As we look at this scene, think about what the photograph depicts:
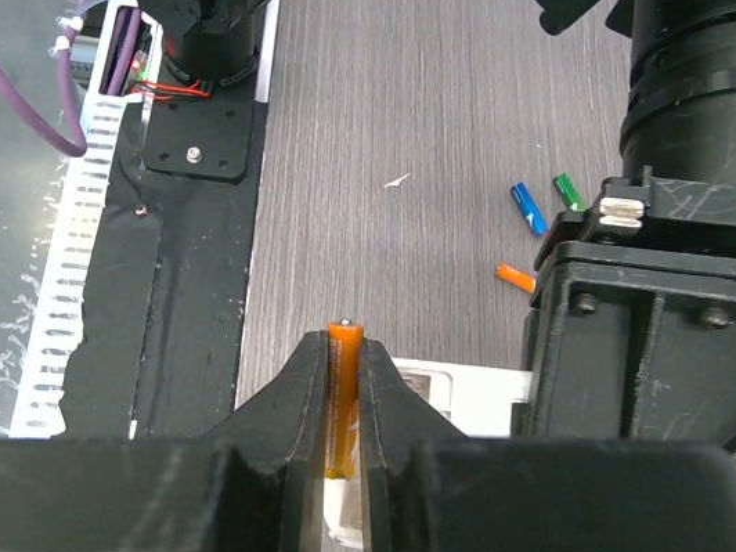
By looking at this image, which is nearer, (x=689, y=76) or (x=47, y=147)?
(x=689, y=76)

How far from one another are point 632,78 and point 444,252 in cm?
23.0

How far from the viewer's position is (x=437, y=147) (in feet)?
1.38

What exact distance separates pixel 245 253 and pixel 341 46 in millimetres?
190

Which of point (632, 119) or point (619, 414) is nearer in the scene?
point (619, 414)

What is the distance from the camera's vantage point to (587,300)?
127mm

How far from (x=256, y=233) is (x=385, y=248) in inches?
3.58

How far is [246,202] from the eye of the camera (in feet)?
1.24

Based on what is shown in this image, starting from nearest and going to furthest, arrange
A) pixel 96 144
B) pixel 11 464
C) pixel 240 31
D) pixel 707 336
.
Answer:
pixel 11 464 → pixel 707 336 → pixel 240 31 → pixel 96 144

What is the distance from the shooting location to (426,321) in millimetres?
378

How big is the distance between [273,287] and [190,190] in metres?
0.09

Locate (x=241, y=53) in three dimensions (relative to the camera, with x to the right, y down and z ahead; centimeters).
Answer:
(-8.6, -15.1, 36.5)

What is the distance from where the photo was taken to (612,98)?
466mm

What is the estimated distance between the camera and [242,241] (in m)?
0.37

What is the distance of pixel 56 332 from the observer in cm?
32.7

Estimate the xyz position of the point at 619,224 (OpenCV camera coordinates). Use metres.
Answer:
(0.055, -0.011, 0.119)

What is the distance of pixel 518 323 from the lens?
0.39m

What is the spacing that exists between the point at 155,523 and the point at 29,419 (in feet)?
1.13

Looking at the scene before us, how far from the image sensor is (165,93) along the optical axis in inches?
14.73

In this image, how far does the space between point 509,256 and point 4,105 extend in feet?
1.22

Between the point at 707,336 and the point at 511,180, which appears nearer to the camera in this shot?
the point at 707,336

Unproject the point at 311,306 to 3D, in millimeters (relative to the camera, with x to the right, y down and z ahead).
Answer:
(-38, 21, 365)

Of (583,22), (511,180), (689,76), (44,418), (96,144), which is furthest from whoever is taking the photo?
(583,22)
